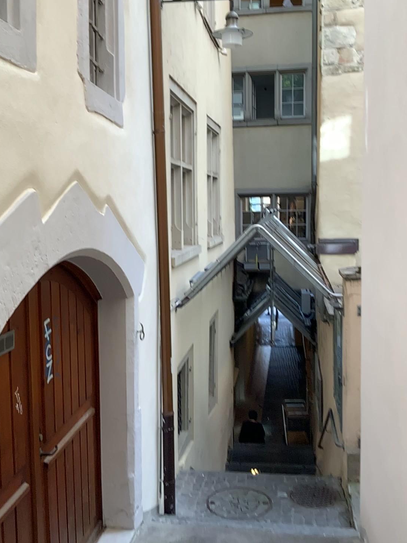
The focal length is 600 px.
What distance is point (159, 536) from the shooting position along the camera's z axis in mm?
4539

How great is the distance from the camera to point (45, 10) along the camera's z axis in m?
2.67

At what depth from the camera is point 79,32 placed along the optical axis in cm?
307

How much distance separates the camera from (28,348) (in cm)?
319

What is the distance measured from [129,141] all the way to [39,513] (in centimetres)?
253

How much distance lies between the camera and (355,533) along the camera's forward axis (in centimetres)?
455

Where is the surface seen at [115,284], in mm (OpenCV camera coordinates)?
(-610, 88, 4139)

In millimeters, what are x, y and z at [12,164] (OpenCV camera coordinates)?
(-758, -425, 2358)

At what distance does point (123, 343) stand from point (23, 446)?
54.1 inches

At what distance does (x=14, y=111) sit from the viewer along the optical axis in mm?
2365

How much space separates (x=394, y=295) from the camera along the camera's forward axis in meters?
3.23

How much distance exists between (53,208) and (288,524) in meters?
3.27

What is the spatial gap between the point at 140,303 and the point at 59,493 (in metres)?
1.45

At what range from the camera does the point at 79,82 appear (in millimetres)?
3110

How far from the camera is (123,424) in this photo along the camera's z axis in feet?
14.7

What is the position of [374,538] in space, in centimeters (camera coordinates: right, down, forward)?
(108, 167, 379)
